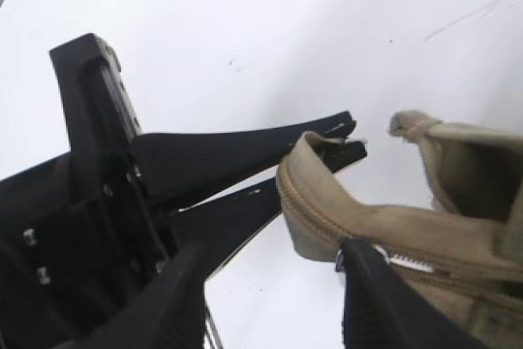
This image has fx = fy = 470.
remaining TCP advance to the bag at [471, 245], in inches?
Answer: 0.2 inches.
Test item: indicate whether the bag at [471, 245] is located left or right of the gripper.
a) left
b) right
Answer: b) right
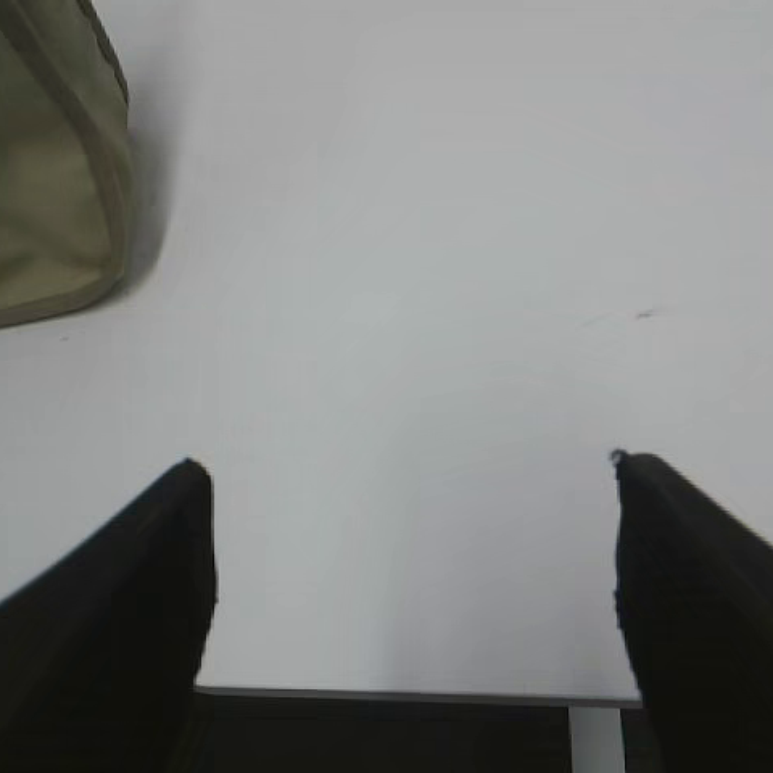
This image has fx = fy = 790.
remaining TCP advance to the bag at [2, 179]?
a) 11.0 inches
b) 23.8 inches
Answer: a) 11.0 inches
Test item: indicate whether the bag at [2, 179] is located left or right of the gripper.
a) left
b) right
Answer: a) left
